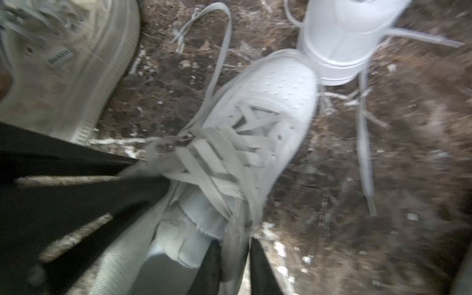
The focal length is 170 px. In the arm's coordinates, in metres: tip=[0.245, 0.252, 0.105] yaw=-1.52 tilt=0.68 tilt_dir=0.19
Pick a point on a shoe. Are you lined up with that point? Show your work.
Shoe: pixel (69, 42)
Going straight down, the gripper lands at: (234, 246)
Error right in the image ≈ -0.185 m
Error up in the image ≈ 0.176 m
Image right, in the arm's axes = (cos(yaw), sin(yaw)) = (cos(-1.52), sin(-1.52)) = (0.051, -0.999)
Image up, in the arm's axes = (-sin(yaw), cos(yaw)) = (0.999, 0.051)
Move = error right * image right + error up * image up = -0.185 * (0.051, -0.999) + 0.176 * (0.999, 0.051) = (0.166, 0.194) m
Goal = tip + move = (0.245, 0.252) + (0.166, 0.194) = (0.411, 0.446) m
Length of the move = sqrt(0.166^2 + 0.194^2) = 0.255 m
Lined up (within 0.02 m)? 0.255 >= 0.02, so no
